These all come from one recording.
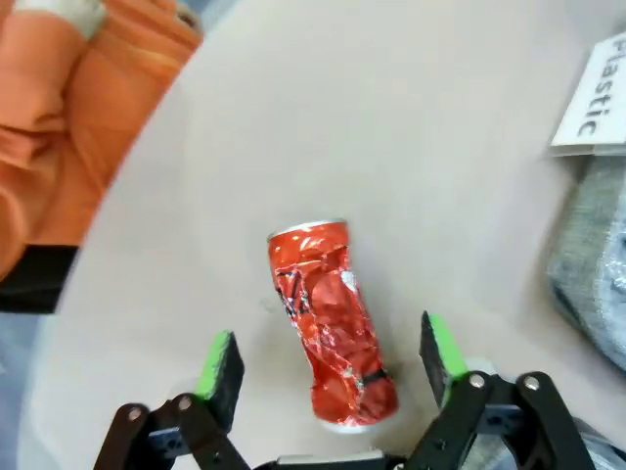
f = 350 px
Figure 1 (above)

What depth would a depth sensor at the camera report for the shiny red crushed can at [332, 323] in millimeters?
193

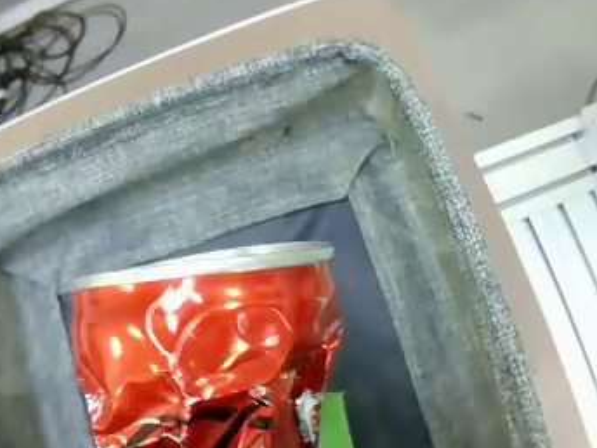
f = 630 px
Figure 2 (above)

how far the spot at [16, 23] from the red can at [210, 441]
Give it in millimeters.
1593

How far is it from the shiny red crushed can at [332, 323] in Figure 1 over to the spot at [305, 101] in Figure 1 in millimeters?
163

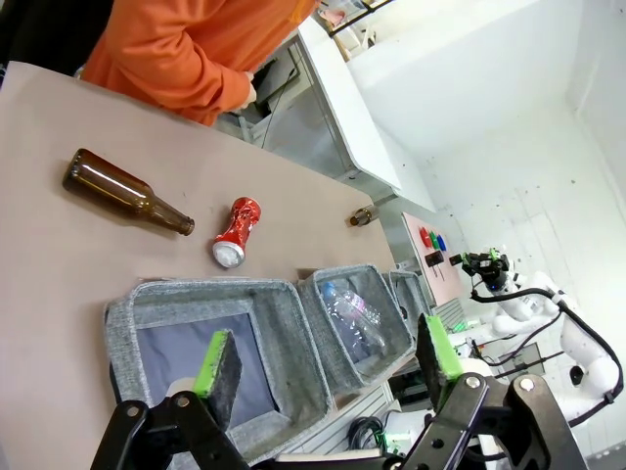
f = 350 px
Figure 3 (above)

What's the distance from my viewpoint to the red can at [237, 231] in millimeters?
550

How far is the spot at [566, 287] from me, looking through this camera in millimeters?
2714

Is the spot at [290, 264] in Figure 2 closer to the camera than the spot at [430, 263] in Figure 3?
Yes

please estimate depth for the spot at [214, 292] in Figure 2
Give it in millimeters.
124

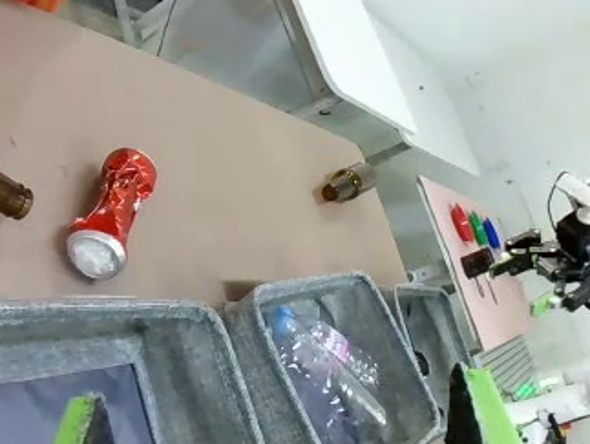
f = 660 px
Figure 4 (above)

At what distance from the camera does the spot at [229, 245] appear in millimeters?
763

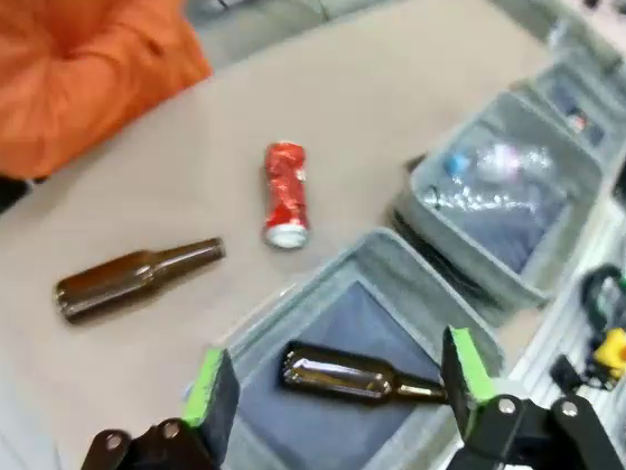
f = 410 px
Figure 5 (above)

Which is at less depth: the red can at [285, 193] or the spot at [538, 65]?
red can at [285, 193]

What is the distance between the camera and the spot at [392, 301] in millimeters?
474

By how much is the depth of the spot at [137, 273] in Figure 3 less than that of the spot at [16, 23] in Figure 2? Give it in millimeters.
1022

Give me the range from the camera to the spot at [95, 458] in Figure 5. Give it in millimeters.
82

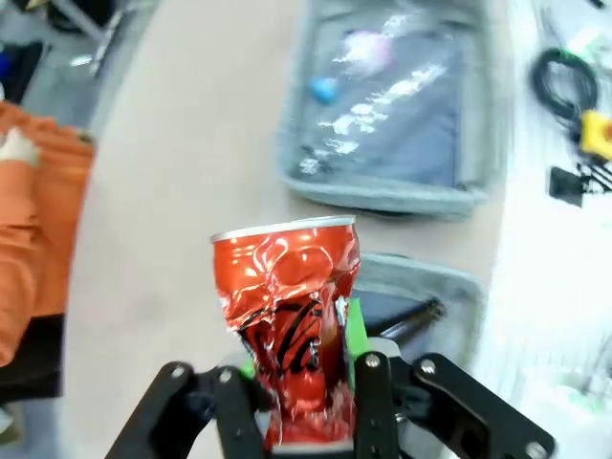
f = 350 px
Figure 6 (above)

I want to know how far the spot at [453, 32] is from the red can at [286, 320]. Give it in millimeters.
465

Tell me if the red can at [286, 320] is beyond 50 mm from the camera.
Yes

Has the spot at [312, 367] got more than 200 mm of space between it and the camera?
No

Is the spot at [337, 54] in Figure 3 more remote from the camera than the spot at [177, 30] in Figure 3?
Yes

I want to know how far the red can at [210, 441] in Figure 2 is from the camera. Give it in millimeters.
115

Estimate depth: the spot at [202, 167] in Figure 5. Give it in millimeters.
517

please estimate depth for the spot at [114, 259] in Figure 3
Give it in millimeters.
392

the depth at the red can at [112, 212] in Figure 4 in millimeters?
543

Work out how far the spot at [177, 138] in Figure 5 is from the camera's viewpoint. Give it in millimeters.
529

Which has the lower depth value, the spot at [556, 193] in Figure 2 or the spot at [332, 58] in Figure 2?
spot at [332, 58] in Figure 2

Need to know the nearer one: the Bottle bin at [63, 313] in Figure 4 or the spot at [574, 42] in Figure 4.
Bottle bin at [63, 313] in Figure 4

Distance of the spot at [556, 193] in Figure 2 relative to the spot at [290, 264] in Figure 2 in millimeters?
385

